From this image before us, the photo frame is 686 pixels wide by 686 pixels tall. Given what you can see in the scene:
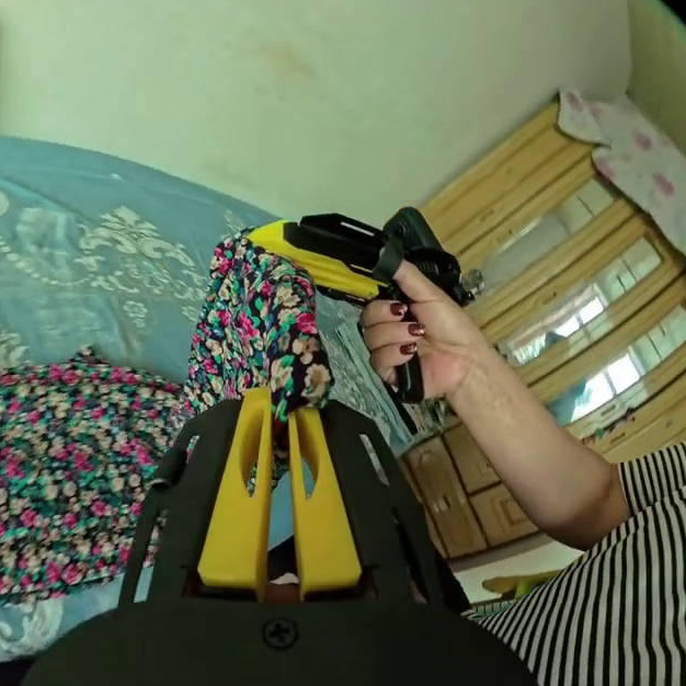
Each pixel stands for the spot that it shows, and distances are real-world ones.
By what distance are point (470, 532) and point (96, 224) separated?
2.319 metres

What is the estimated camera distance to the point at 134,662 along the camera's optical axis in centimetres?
2.4

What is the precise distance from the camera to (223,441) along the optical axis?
3.40 inches

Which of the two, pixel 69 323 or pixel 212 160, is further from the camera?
pixel 212 160

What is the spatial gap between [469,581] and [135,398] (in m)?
2.197

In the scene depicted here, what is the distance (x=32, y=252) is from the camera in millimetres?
352

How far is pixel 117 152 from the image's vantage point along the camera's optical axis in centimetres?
68.9

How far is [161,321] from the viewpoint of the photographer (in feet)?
1.611

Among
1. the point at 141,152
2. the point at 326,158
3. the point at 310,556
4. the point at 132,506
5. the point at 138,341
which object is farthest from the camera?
the point at 326,158

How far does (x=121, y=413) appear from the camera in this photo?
1.068ft

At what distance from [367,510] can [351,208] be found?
152.0 centimetres

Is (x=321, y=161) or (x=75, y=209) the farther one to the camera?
(x=321, y=161)

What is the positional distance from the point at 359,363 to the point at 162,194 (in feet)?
2.590

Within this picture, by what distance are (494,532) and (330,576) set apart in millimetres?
2149

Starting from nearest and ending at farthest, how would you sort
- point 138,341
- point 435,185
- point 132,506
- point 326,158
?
point 132,506 < point 138,341 < point 326,158 < point 435,185

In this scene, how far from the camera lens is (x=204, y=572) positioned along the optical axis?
0.162ft

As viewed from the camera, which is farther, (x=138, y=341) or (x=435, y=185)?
(x=435, y=185)

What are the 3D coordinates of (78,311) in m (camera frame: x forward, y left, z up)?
(0.370, 0.408, 0.070)

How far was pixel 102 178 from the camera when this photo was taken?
0.605 m

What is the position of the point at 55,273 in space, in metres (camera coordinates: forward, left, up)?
(0.371, 0.472, 0.148)

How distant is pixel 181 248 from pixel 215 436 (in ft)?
2.371

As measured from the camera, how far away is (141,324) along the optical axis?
45.4cm

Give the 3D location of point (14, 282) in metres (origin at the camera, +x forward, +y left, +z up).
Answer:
(0.302, 0.501, 0.131)
